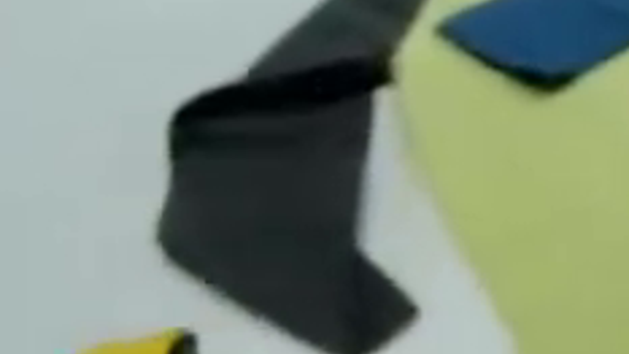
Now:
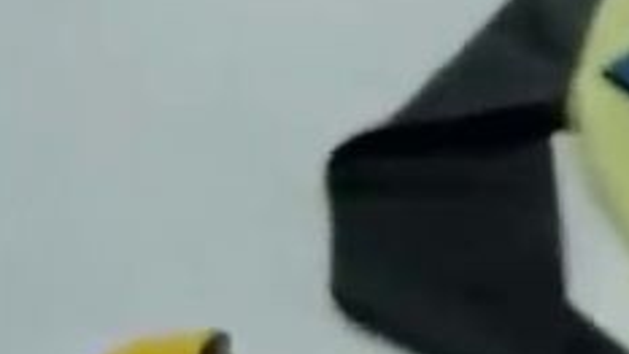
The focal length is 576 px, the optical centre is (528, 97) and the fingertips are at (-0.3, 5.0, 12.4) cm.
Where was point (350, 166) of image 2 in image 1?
[190, 124]
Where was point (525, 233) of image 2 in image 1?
[331, 183]
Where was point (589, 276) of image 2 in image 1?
[383, 223]
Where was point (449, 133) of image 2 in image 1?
[279, 90]
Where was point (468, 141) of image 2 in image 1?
[296, 98]
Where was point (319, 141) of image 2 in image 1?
[170, 103]
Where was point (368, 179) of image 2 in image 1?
[202, 135]
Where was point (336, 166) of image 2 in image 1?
[178, 124]
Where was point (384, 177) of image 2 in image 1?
[216, 132]
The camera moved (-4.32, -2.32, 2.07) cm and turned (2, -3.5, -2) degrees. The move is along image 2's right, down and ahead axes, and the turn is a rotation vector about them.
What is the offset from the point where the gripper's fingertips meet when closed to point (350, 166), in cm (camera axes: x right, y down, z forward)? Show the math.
Match in image 1: (190, 124)
Lens distortion: too large to triangulate
Estimated depth ≈ 27.3 cm
Right of the camera ≈ -8.8 cm
Down from the camera ≈ 3.4 cm
Offset = (right, down, depth) − fingertips = (-8.8, 3.4, 27.3) − (-0.3, 5.0, 12.4) = (-8.5, -1.6, 14.9) cm
Between the fingers? no
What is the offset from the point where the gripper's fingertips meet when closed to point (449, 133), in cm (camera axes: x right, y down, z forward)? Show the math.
Match in image 1: (279, 90)
Lens distortion: too large to triangulate
Estimated depth ≈ 28.9 cm
Right of the camera = (x − centre x) × depth / focal length = (449 − 528) × 28.9 / 576 = -4.0 cm
Down from the camera = (y − centre y) × depth / focal length = (133 − 97) × 28.9 / 576 = 1.8 cm
Offset = (right, down, depth) − fingertips = (-4.0, 1.8, 28.9) − (-0.3, 5.0, 12.4) = (-3.7, -3.2, 16.5) cm
Between the fingers? no
